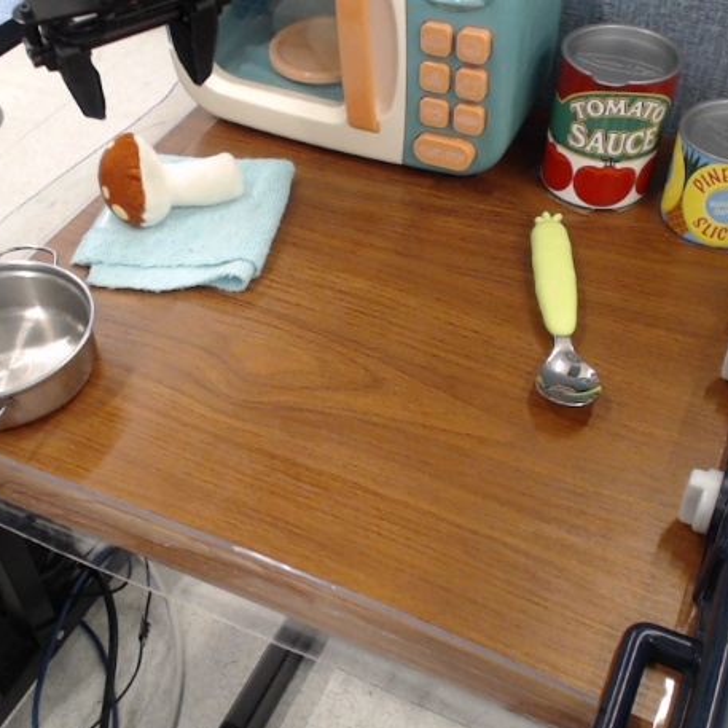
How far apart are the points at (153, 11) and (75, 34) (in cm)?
3.9
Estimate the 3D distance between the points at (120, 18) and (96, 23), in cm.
1.1
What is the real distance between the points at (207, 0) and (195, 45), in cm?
2.4
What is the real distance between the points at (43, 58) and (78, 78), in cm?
1.8
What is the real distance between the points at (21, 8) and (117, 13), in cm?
4.6
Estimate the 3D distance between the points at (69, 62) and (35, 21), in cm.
2.4
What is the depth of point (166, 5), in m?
0.470
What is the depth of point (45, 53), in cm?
45.2
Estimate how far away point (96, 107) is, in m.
0.487
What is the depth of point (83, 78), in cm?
46.5
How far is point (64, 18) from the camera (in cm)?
43.7
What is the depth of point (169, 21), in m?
0.475
